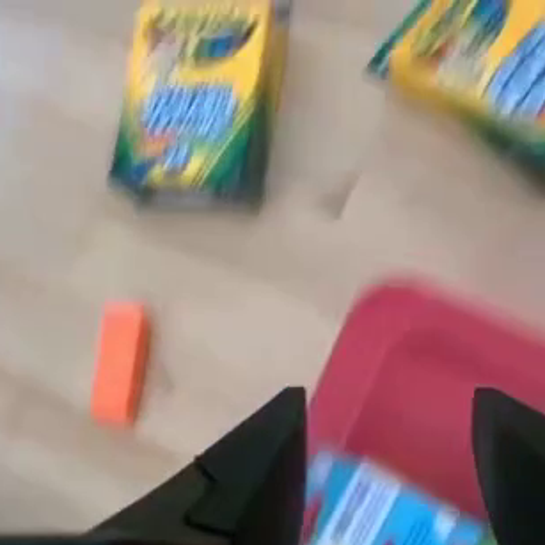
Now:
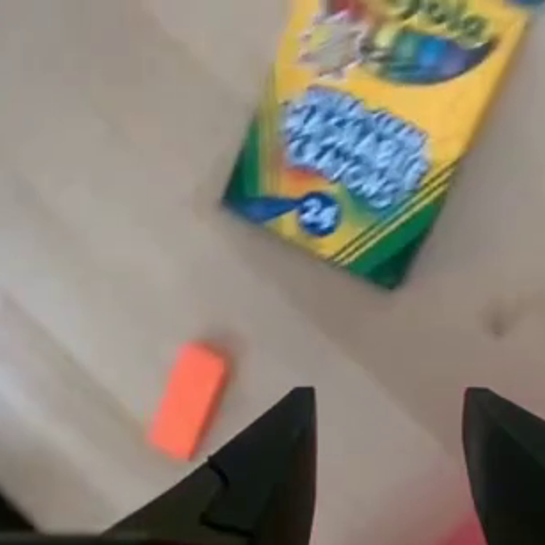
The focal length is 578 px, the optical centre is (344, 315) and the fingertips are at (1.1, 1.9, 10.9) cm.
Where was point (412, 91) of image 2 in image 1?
[215, 67]
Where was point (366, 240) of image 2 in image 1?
[210, 160]
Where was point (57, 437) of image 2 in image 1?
[17, 456]
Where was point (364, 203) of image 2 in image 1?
[203, 140]
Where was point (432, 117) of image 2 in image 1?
[232, 76]
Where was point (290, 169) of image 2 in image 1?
[150, 140]
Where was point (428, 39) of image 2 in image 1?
[216, 39]
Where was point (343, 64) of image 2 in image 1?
[170, 68]
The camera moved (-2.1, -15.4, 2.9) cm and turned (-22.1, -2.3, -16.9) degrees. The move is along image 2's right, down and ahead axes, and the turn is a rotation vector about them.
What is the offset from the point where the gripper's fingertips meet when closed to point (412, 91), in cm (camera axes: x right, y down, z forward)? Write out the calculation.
Match in image 1: (215, 67)
Lens distortion: small
Without the rotation = (215, 67) rotated by (22.1, 2.3, 16.9) degrees = (343, -300)
Parallax in y = -300 − 91 = -391 px
Pixels from centre = -300 − 315 = -615 px
Depth = (focal length × move down − pixels from centre × move ahead) ÷ parallax = (578 × (-15.4) − (-615) × 2.9) ÷ (-391) = (-8901.2 − (-1783.5)) ÷ (-391) = -7117.7 ÷ (-391) = 18.2 cm
Right of the camera = (x − centre x) × depth ÷ focal length = (412 − 344) × 18.2 ÷ 578 = 2.1 cm
Down from the camera = (y − centre y) × depth ÷ focal length = (91 − 315) × 18.2 ÷ 578 = -7.1 cm
Offset = (right, down, depth) − fingertips = (2.1, -7.1, 18.2) − (1.1, 1.9, 10.9) = (1.0, -9.0, 7.3) cm
Is that point where the fingertips would close? no
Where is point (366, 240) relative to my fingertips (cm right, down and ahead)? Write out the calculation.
Match in image 1: (210, 160)
Lens distortion: small
Without the rotation = (210, 160) rotated by (22.1, 2.3, 16.9) degrees = (306, -156)
Parallax in y = -156 − 240 = -396 px
Pixels from centre = -156 − 315 = -471 px
Depth = (focal length × move down − pixels from centre × move ahead) ÷ parallax = (578 × (-15.4) − (-471) × 2.9) ÷ (-396) = (-8901.2 − (-1365.9)) ÷ (-396) = -7535.3 ÷ (-396) = 19.0 cm
Right of the camera = (x − centre x) × depth ÷ focal length = (366 − 344) × 19.0 ÷ 578 = 0.7 cm
Down from the camera = (y − centre y) × depth ÷ focal length = (240 − 315) × 19.0 ÷ 578 = -2.5 cm
Offset = (right, down, depth) − fingertips = (0.7, -2.5, 19.0) − (1.1, 1.9, 10.9) = (-0.4, -4.4, 8.1) cm
Is that point where the fingertips would close? no
